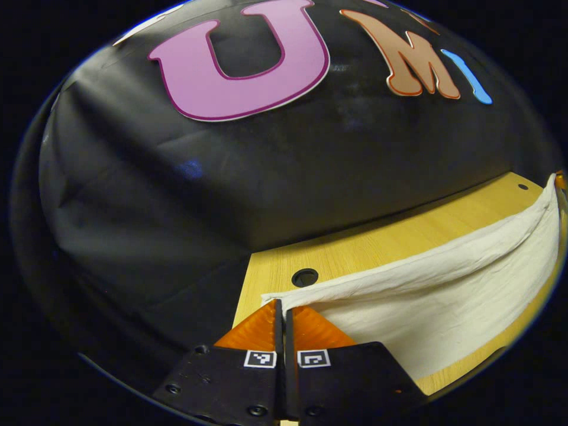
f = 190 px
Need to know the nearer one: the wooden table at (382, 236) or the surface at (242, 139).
the surface at (242, 139)
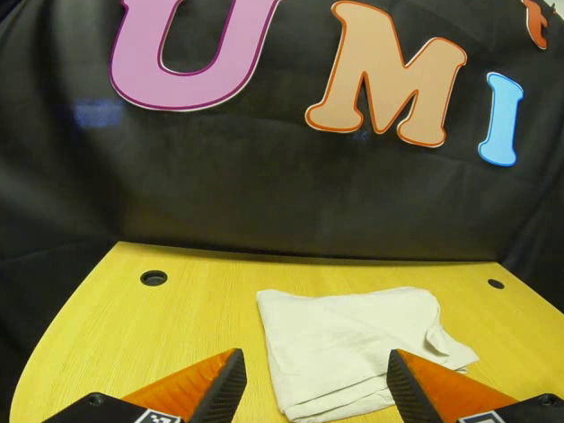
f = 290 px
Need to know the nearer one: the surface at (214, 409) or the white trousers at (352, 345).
the surface at (214, 409)
